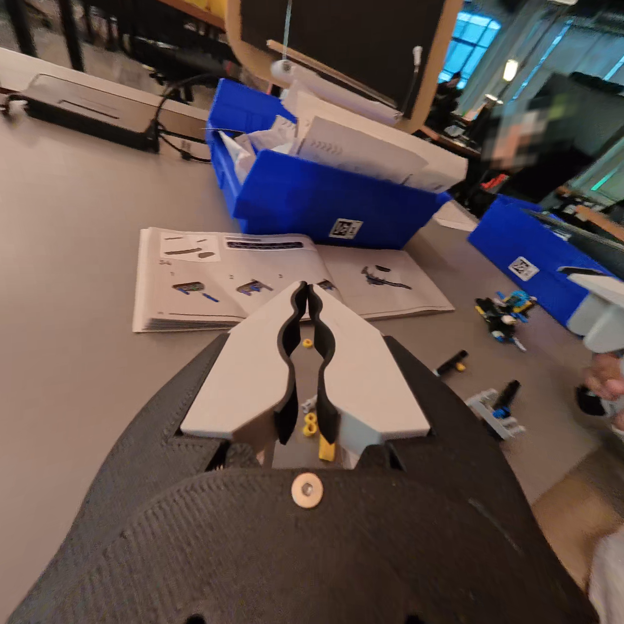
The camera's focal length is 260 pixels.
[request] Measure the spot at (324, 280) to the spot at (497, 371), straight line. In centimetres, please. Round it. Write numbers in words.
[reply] twenty-four centimetres
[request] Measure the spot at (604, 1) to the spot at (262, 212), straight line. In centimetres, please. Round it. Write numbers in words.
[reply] eight hundred six centimetres
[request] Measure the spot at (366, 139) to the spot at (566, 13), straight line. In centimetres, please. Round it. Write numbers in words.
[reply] eight hundred thirty-eight centimetres
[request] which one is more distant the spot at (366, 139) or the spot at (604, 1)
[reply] the spot at (604, 1)
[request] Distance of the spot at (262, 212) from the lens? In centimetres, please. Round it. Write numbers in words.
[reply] twenty-eight centimetres
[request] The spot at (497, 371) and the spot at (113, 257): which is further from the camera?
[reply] the spot at (497, 371)
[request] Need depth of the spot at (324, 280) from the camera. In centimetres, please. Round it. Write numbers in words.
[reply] twenty-eight centimetres
